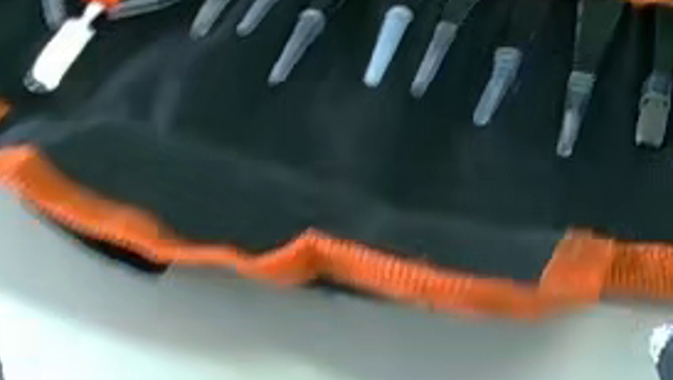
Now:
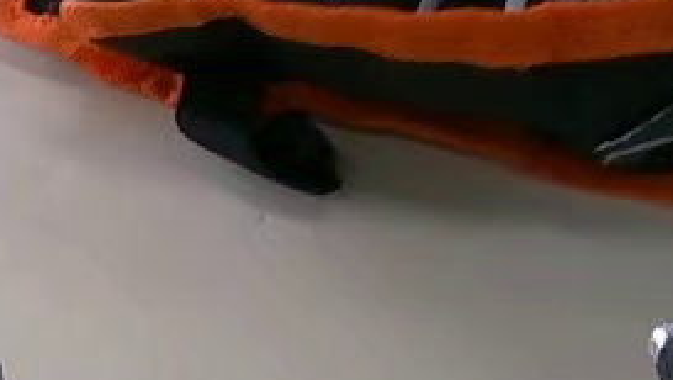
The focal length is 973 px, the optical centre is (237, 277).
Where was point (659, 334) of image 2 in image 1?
on the gripper
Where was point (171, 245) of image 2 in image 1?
out of view
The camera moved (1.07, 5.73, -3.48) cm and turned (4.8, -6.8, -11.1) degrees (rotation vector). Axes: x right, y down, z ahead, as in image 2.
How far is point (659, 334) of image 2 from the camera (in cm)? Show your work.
Match in image 1: it moves with the camera, so can't triangulate
Depth by eye ≈ 10.4 cm
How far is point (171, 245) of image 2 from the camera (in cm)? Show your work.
Match in image 1: out of view, so can't triangulate
Depth by eye ≈ 19.6 cm
